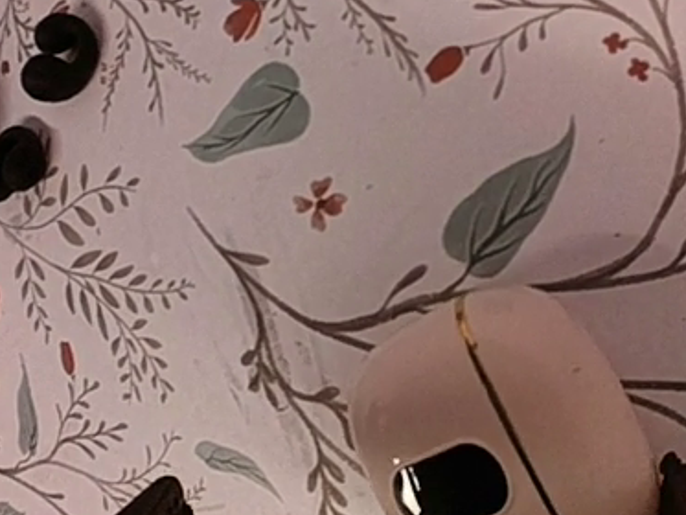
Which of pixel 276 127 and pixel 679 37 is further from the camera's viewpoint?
pixel 276 127

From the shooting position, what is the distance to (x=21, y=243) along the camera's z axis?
17.8cm

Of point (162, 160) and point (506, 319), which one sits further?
point (162, 160)

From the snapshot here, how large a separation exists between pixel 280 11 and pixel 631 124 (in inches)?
3.17

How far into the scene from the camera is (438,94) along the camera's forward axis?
11.7 cm

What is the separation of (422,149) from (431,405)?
1.99 inches

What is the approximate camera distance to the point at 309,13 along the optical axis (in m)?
0.130

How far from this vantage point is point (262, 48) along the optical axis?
0.446 feet

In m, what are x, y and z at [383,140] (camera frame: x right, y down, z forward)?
(0.008, -0.023, 0.122)

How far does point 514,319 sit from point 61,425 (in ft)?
0.459

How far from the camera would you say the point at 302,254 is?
131 mm

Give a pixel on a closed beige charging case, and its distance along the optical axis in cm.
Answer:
(504, 442), 8.6 cm

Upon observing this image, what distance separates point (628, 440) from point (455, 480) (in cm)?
2.6

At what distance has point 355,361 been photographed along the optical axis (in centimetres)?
12.5

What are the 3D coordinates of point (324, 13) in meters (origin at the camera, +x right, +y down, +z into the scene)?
(-0.005, -0.052, 0.128)

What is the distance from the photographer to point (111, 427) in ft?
0.522

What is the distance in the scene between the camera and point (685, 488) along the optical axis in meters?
0.084

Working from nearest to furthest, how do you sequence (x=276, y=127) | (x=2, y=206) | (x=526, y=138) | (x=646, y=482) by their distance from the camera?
(x=646, y=482)
(x=526, y=138)
(x=276, y=127)
(x=2, y=206)
